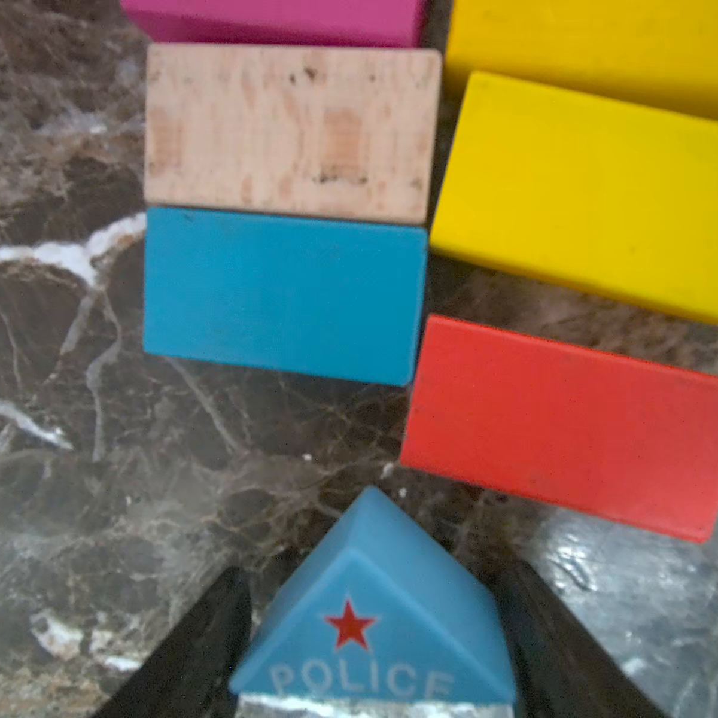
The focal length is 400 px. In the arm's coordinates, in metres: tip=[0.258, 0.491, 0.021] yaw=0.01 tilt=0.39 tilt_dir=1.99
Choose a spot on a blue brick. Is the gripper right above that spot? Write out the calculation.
Blue brick: at (286, 291)
Going straight down, the gripper lands at: (378, 585)
Offset right in the picture ≈ -0.018 m
Offset up in the picture ≈ 0.064 m
Picture right, in the arm's axes = (cos(yaw), sin(yaw)) = (cos(0.01), sin(0.01)) = (1.000, 0.010)
Picture up, in the arm's axes = (-sin(yaw), cos(yaw)) = (-0.010, 1.000)
Move = offset right × picture right + offset up × picture up = -0.018 × (1.000, 0.010) + 0.064 × (-0.010, 1.000) = (-0.019, 0.064) m
Goal = tip + move = (0.258, 0.491) + (-0.019, 0.064) = (0.239, 0.555) m
Distance to move = √((-0.019)² + 0.064²) = 0.067 m
Lined up (within 0.02 m)? 0.067 ≥ 0.02, so no
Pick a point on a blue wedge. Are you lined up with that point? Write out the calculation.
Blue wedge: at (376, 620)
Going straight down, the gripper lands at: (378, 585)
Offset right in the picture ≈ 0.003 m
Offset up in the picture ≈ 0.009 m (measured parallel to the ground, though from here the point appears below the landing spot)
Picture right, in the arm's axes = (cos(yaw), sin(yaw)) = (cos(0.01), sin(0.01)) = (1.000, 0.010)
Picture up, in the arm's axes = (-sin(yaw), cos(yaw)) = (-0.010, 1.000)
Move = offset right × picture right + offset up × picture up = 0.003 × (1.000, 0.010) + 0.009 × (-0.010, 1.000) = (0.003, 0.009) m
Goal = tip + move = (0.258, 0.491) + (0.003, 0.009) = (0.261, 0.500) m
Distance to move = √(0.003² + 0.009²) = 0.009 m
Lined up (within 0.02 m)? 0.009 < 0.02, so yes
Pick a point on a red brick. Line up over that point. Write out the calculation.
Red brick: at (573, 429)
Going straight down, the gripper lands at: (378, 585)
Offset right in the picture ≈ 0.039 m
Offset up in the picture ≈ 0.040 m
Picture right, in the arm's axes = (cos(yaw), sin(yaw)) = (cos(0.01), sin(0.01)) = (1.000, 0.010)
Picture up, in the arm's axes = (-sin(yaw), cos(yaw)) = (-0.010, 1.000)
Move = offset right × picture right + offset up × picture up = 0.039 × (1.000, 0.010) + 0.040 × (-0.010, 1.000) = (0.039, 0.040) m
Goal = tip + move = (0.258, 0.491) + (0.039, 0.040) = (0.297, 0.531) m
Distance to move = √(0.039² + 0.040²) = 0.056 m
Already lined up (within 0.02 m)? 0.056 ≥ 0.02, so no
